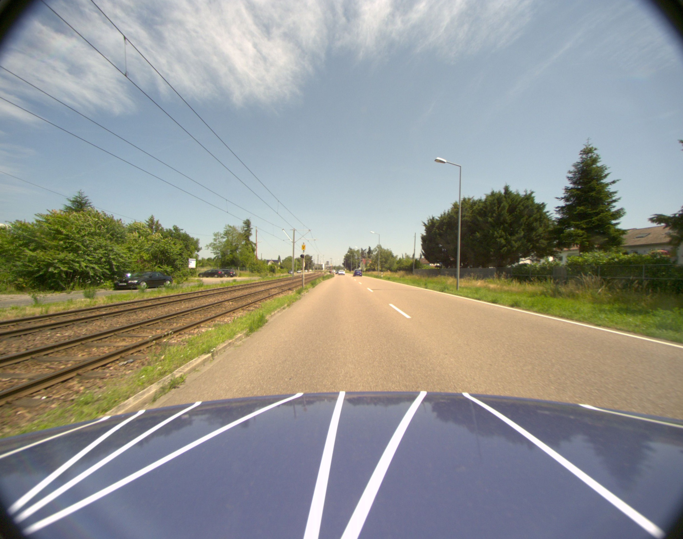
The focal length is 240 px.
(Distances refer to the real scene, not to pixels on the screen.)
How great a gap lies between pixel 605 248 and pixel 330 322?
25445mm

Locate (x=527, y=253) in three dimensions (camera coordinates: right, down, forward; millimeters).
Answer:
(19529, -2033, 25422)

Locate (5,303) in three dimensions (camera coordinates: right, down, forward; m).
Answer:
(-16.32, 1.49, 11.62)

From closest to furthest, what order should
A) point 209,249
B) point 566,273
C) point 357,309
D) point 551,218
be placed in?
point 357,309
point 566,273
point 551,218
point 209,249

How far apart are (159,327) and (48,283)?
14.4 meters

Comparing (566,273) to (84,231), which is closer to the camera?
(84,231)

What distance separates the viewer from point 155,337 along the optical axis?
6.22 meters

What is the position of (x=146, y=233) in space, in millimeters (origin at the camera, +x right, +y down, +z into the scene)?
(-18766, -3690, 22899)

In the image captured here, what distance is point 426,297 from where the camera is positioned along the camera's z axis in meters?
14.1

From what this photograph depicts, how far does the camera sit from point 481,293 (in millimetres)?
14451

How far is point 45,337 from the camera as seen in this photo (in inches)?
230

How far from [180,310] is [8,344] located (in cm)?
442

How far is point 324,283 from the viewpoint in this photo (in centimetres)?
2844

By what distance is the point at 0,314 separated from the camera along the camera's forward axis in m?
7.54

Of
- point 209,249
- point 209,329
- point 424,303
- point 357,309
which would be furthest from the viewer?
point 209,249

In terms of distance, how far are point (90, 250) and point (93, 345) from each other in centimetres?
1539

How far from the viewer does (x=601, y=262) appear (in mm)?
16458

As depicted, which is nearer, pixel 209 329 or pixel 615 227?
pixel 209 329

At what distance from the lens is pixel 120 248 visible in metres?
17.7

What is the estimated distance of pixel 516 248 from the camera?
2430cm

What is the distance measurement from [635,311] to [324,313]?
10.7m

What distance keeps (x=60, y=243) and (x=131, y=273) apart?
5.94 m

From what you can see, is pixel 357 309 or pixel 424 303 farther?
pixel 424 303
